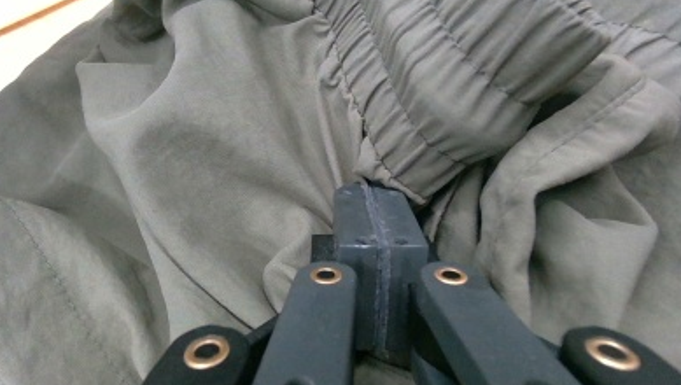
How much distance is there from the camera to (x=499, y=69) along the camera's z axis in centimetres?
8.9

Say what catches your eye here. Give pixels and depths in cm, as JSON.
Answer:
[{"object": "fabric", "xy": [224, 139], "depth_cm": 11.3}]

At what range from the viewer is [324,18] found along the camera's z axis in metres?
0.139

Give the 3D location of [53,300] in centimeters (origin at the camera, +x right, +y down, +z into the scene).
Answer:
(-8.9, 3.3, 11.5)

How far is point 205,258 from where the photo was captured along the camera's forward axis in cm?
10.9

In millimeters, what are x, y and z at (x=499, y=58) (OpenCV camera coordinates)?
(37, -31, 88)

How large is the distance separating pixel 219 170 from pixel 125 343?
57 mm

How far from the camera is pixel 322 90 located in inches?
5.02

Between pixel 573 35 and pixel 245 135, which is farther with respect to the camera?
pixel 245 135

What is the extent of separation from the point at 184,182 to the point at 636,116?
0.396ft

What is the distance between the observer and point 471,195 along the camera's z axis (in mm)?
104

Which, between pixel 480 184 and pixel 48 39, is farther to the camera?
pixel 48 39

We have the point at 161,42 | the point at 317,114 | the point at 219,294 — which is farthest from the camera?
the point at 161,42

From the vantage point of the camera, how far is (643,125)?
90 millimetres

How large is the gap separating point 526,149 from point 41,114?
188mm

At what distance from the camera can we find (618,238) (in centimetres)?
9.5

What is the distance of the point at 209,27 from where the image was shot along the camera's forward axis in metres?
0.133

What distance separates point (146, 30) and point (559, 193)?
172mm
